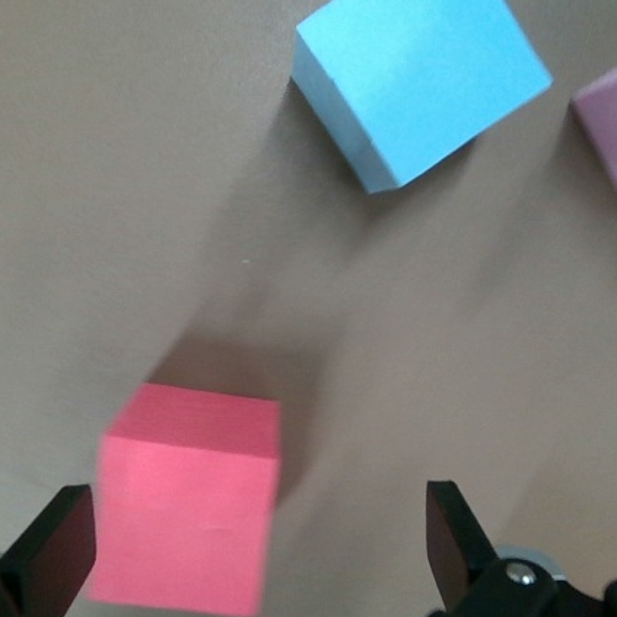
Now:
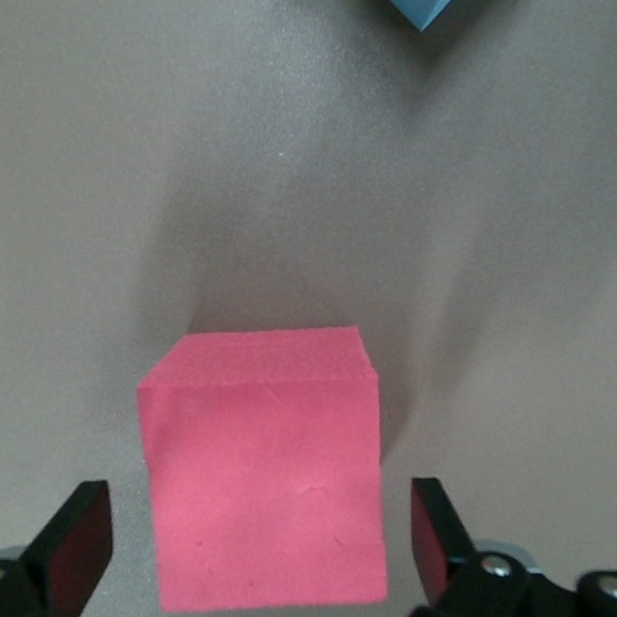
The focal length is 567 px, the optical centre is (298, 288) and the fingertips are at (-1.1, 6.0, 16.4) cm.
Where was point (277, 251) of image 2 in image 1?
[228, 333]
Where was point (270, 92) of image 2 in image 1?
[246, 213]
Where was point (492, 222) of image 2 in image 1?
[394, 341]
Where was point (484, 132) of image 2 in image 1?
[402, 276]
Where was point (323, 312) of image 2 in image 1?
[254, 385]
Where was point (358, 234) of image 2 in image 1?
[292, 331]
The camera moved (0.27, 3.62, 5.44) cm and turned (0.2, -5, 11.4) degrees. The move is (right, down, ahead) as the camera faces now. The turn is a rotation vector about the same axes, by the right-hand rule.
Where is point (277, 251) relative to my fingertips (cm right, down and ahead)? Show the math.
In image 1: (228, 333)
Lens distortion: small
With the camera's turn undone = (228, 333) rotated by (-0.2, 5, -11.4) degrees = (288, 343)
Disparity in y = 343 - 251 = 92 px
Pixels from centre = 343 - 288 = 55 px
Depth = (focal length · move down - pixels from centre · move ahead) / disparity = (567 · 3.62 - 55 · 5.44) / 92 = (2052.54 - 299.2) / 92 = 1753.34 / 92 = 19.1 cm
Right of the camera = (x - centre x) · depth / focal length = (277 - 298) · 19.1 / 567 = -0.7 cm
Down from the camera = (y - centre y) · depth / focal length = (251 - 288) · 19.1 / 567 = -1.2 cm
Offset = (right, down, depth) - fingertips = (-0.7, -1.2, 19.1) - (-1.1, 6.0, 16.4) = (0.4, -7.2, 2.7) cm
Between the fingers? no
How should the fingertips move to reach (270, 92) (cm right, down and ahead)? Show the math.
In image 1: (246, 213)
Lens distortion: small
With the camera's turn undone = (246, 213) rotated by (-0.2, 5, -11.4) degrees = (282, 222)
Disparity in y = 222 - 92 = 130 px
Pixels from centre = 222 - 288 = -66 px
Depth = (focal length · move down - pixels from centre · move ahead) / disparity = (567 · 3.62 - (-66) · 5.44) / 130 = (2052.54 - (-359.04)) / 130 = 2411.58 / 130 = 18.6 cm
Right of the camera = (x - centre x) · depth / focal length = (270 - 298) · 18.6 / 567 = -0.9 cm
Down from the camera = (y - centre y) · depth / focal length = (92 - 288) · 18.6 / 567 = -6.4 cm
Offset = (right, down, depth) - fingertips = (-0.9, -6.4, 18.6) - (-1.1, 6.0, 16.4) = (0.2, -12.4, 2.2) cm
Between the fingers? no
